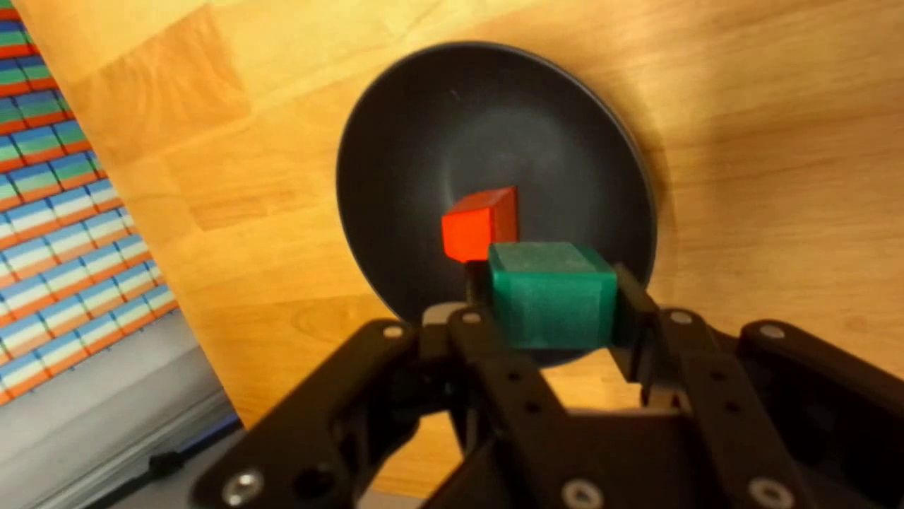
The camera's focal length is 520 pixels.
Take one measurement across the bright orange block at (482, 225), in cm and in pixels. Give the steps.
True size: about 4.6 cm
Edge pixels: (441, 230), (517, 222)
Size in the image = sqrt((517 - 441)^2 + (230 - 222)^2) = 76 px
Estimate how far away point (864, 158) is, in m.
0.23
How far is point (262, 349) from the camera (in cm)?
50.3
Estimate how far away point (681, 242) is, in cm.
28.1
